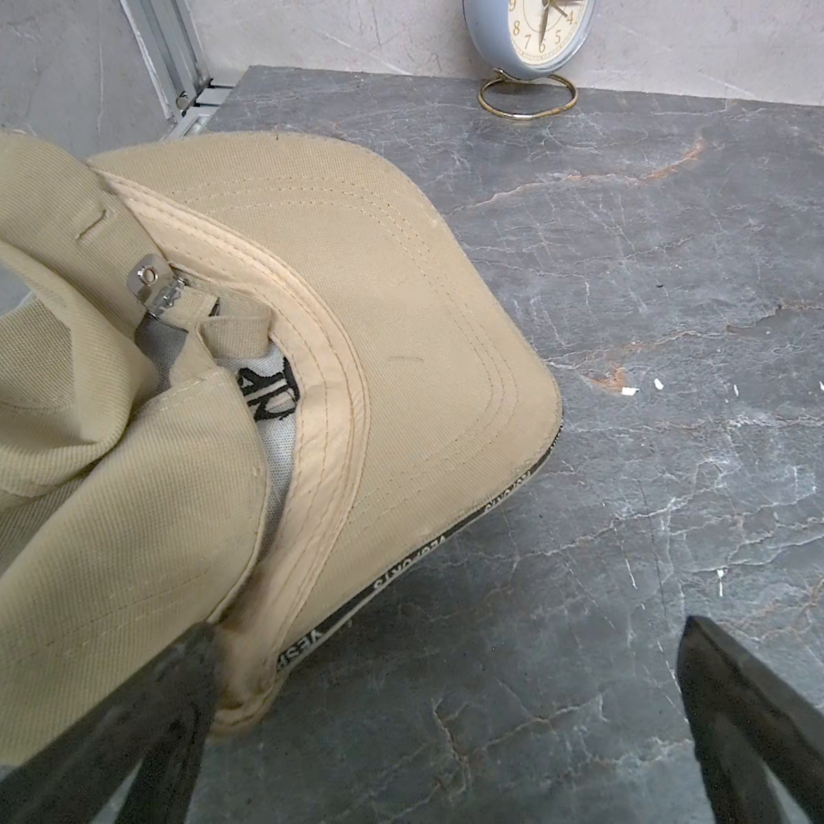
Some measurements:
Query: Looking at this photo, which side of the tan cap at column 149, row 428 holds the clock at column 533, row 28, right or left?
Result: right
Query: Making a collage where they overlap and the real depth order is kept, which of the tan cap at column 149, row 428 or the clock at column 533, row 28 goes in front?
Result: the tan cap
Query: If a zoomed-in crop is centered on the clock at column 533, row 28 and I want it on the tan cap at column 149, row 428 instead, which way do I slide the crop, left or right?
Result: left
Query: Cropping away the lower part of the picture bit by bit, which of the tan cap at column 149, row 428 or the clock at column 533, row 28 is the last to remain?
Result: the clock
